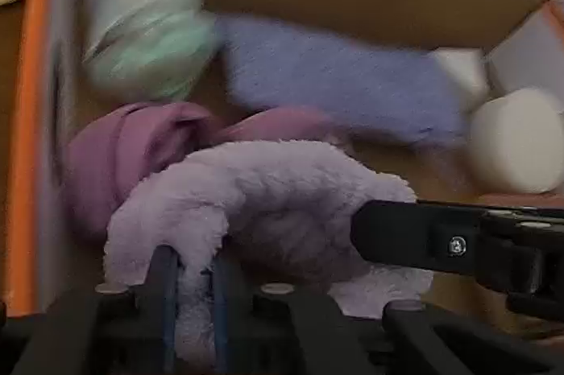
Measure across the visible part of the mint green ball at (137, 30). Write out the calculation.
True span: about 6.1 cm
Endpoints: (85, 30), (216, 30)
Span in pixels = 216 - 85 = 131 px
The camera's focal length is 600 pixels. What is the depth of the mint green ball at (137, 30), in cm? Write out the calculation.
Distance from the camera = focal length * true span / span in pixels = 600 * 6.1 / 131 = 27.9 cm
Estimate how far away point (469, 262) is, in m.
0.140
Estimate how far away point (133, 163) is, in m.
0.206
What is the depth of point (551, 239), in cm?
12.5
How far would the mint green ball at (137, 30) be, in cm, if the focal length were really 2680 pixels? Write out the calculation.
Distance from the camera = focal length * true span / span in pixels = 2680 * 6.1 / 131 = 124.8 cm
